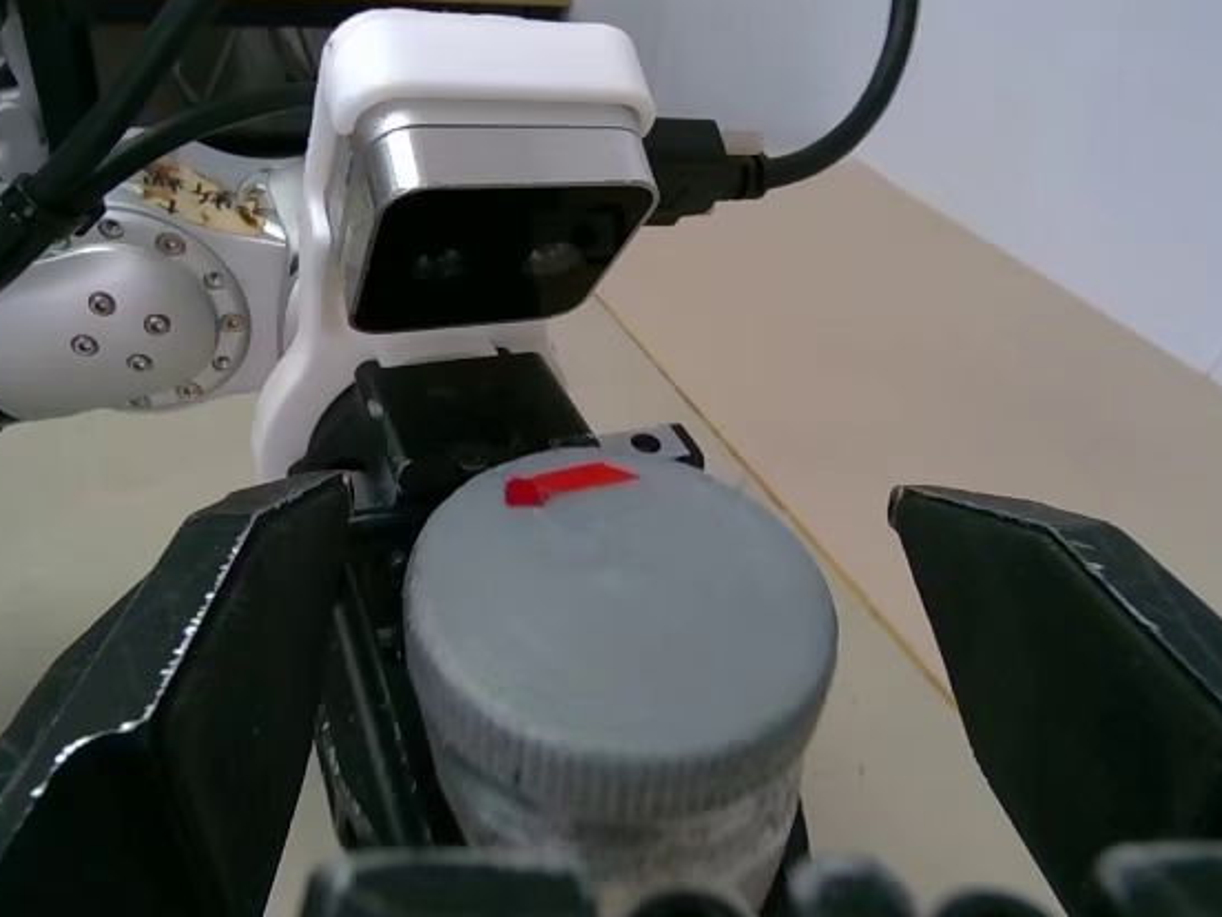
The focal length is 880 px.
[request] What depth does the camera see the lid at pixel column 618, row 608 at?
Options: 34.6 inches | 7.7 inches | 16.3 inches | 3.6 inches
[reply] 3.6 inches
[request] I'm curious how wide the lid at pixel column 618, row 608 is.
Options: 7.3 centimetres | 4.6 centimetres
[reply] 4.6 centimetres
